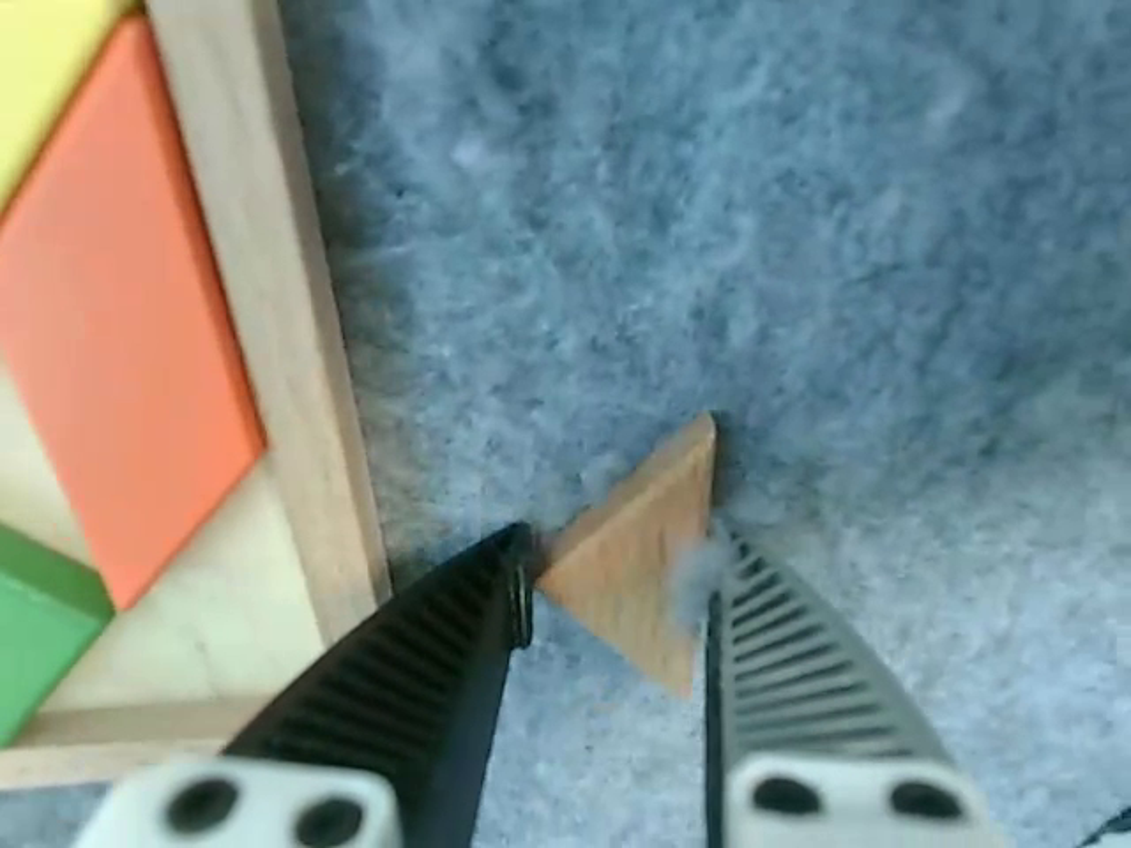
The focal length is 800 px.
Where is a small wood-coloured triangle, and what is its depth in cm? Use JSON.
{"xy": [637, 546], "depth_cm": 11.1}
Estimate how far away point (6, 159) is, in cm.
7.7
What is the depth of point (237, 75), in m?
0.075
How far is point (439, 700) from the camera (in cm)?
9.1
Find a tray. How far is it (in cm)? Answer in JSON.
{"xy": [265, 283], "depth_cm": 8.6}
